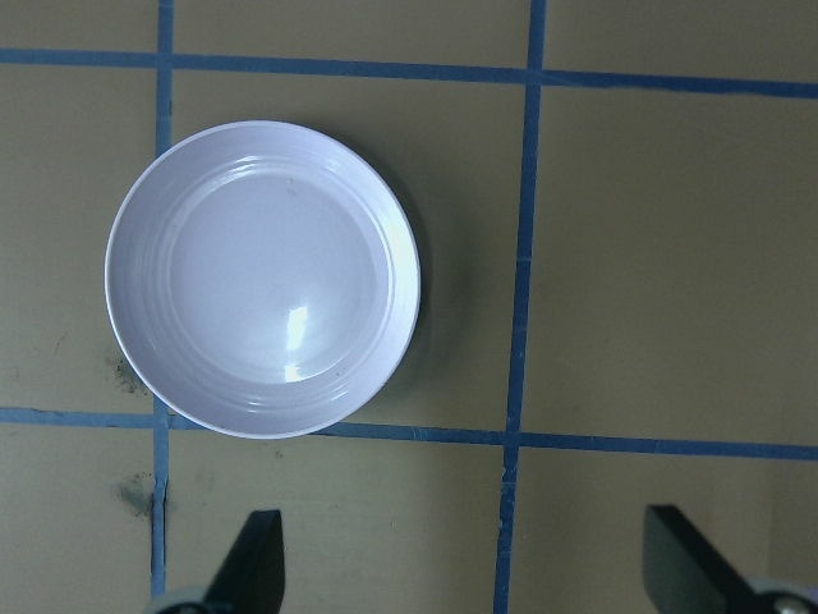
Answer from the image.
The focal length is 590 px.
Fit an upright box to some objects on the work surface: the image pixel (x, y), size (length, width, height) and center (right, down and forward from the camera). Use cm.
1. white plate: [262, 279], [19.6, 19.5, 2.4], [-9.3, -1.7, 39.0] cm

